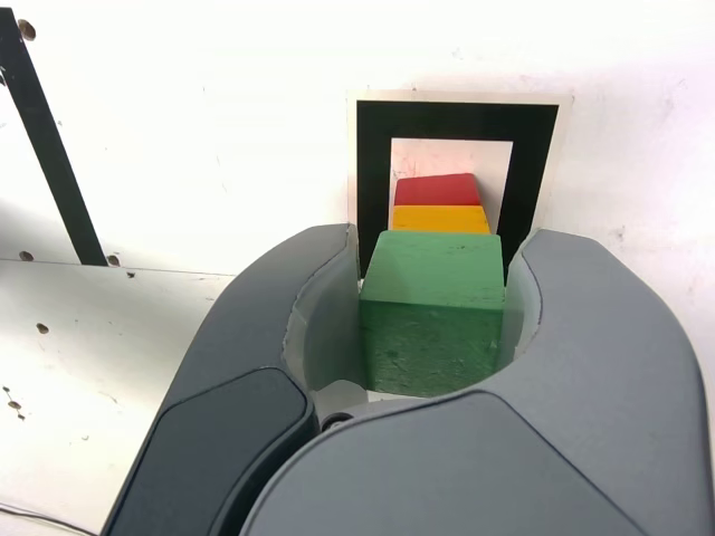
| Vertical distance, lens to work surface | 0.23 m |
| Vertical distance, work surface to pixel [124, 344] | 0.00 m |
